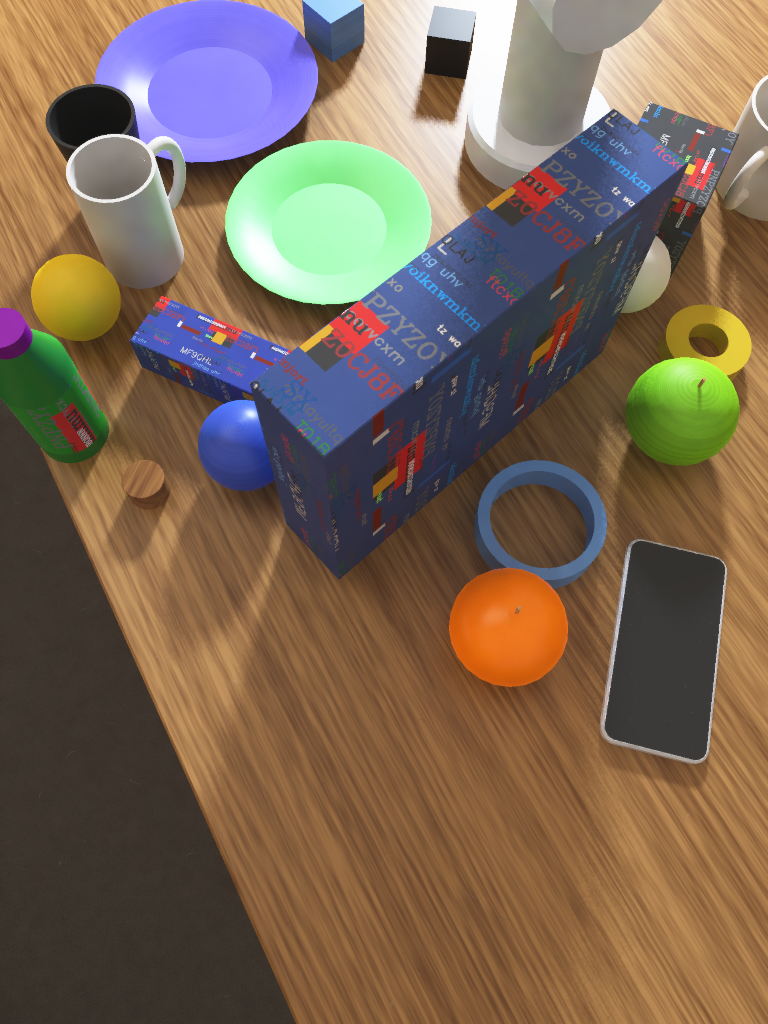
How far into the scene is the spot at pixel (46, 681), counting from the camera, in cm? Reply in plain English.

From the lens, the spot at pixel (46, 681) is about 124.6 cm away.

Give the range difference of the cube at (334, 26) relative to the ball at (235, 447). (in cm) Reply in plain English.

The additional distance from the camera to the cube at (334, 26), beyond the ball at (235, 447), is 19.4 cm.

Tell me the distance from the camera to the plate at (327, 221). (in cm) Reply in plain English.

The estimated depth of the plate at (327, 221) from the camera is 73.3 cm.

